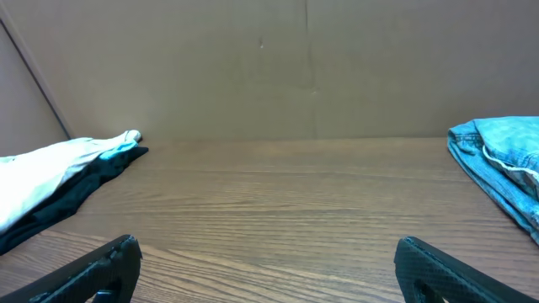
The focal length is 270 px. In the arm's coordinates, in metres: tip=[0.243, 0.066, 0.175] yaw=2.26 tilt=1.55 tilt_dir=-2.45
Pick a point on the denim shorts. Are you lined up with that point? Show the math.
Denim shorts: at (501, 161)
Where the gripper would land, going straight down: below the image
Offset right in the image ≈ 0.294 m
Offset up in the image ≈ 0.255 m
Image right, in the arm's axes = (cos(yaw), sin(yaw)) = (cos(2.26), sin(2.26)) = (-0.636, 0.772)
Image up, in the arm's axes = (-sin(yaw), cos(yaw)) = (-0.772, -0.636)
Move = offset right × image right + offset up × image up = 0.294 × (-0.636, 0.772) + 0.255 × (-0.772, -0.636) = (-0.384, 0.065) m
Goal = tip + move = (0.243, 0.066) + (-0.384, 0.065) = (-0.141, 0.131) m
Distance to move = √((-0.384)² + 0.065²) = 0.389 m
Lined up (within 0.02 m)? 0.389 ≥ 0.02, so no
